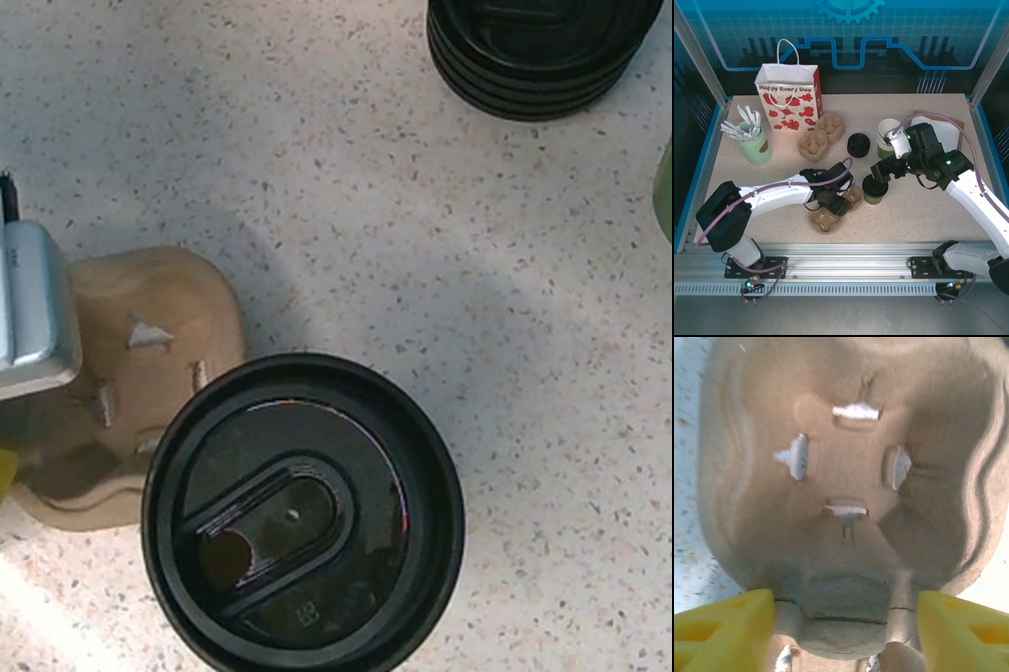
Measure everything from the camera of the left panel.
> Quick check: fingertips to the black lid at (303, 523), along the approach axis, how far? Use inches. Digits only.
3.1
